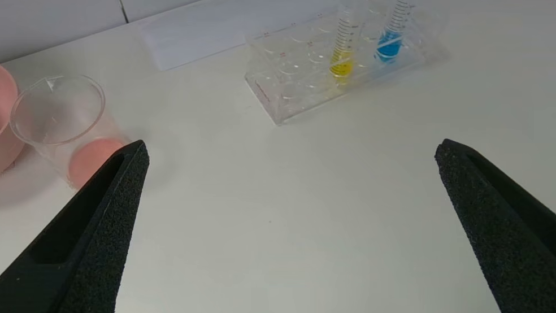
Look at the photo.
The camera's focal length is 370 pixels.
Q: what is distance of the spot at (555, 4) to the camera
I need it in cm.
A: 59.4
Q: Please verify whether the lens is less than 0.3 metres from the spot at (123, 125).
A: No.
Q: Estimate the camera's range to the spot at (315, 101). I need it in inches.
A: 18.4
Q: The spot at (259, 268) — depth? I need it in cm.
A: 36.1
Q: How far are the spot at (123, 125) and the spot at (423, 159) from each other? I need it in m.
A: 0.361
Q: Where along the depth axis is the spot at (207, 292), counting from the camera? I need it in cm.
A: 34.6
